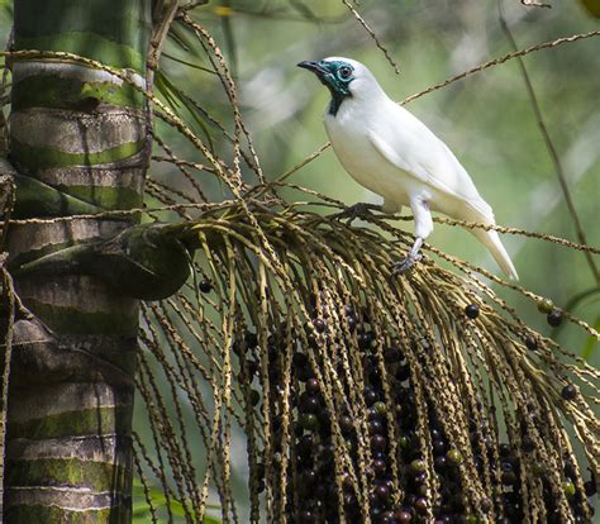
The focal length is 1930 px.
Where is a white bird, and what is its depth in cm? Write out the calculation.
Position in the image: (398, 158)
Edge pixels: (309, 62), (512, 277)
Size in the image = √((512 − 309)² + (277 − 62)²) = 296 px
Physical size ≈ 25.5 cm
Distance = focal length × physical size / size in the image = 1930 × 25.5 / 296 = 166.3 cm
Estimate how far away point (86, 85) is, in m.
1.416
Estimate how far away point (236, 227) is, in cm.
135.9
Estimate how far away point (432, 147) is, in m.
1.663
